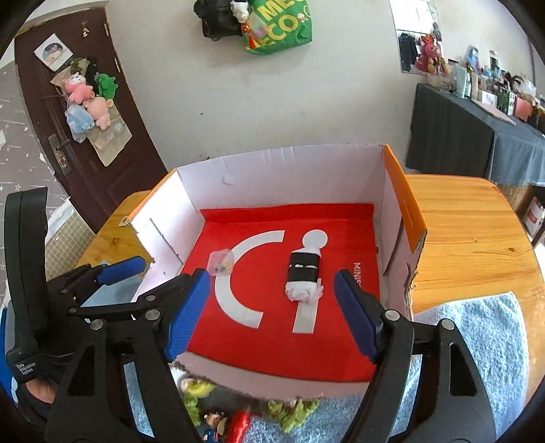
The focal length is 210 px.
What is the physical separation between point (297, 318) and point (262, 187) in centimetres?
16.4

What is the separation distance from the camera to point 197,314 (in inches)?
3.45

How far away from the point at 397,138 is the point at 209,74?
1.18 metres

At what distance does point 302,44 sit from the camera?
742 millimetres

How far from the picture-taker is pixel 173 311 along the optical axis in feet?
0.24

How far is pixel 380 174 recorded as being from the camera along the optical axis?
0.21 meters

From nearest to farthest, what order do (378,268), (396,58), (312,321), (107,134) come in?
(312,321), (378,268), (396,58), (107,134)

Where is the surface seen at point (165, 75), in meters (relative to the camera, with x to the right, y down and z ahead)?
(-0.682, -0.921, 1.005)

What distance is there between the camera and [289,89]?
1.00 metres

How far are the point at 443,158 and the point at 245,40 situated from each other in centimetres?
119.5

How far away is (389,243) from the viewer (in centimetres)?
18.8

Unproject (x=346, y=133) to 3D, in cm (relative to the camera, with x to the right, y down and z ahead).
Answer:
(45.0, -49.6, 111.3)

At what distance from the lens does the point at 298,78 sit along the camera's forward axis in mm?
938

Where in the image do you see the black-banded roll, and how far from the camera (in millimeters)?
[303,273], 206 millimeters

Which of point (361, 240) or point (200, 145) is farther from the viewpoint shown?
point (200, 145)

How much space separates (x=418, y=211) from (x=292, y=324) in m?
0.15

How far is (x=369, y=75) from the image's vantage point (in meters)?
0.83

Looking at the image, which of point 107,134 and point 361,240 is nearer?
point 361,240
